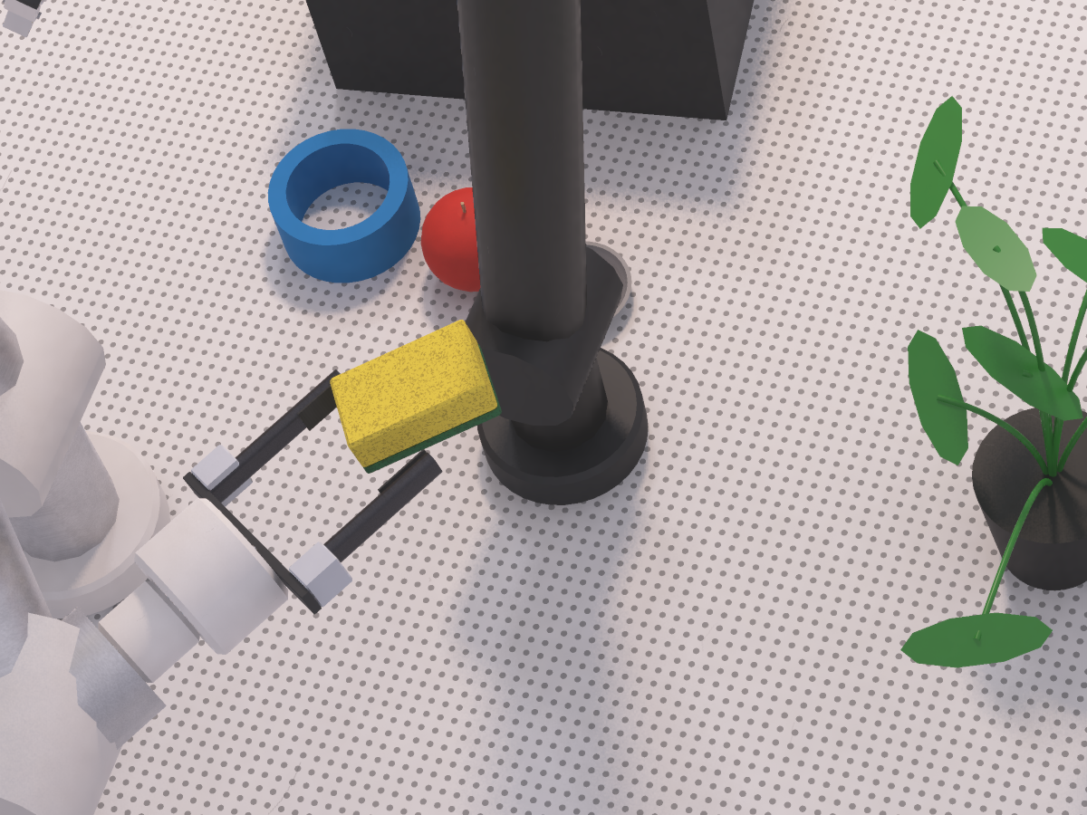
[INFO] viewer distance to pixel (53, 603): 2.00 m
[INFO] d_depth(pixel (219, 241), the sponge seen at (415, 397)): 0.43 m
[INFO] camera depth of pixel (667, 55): 2.11 m
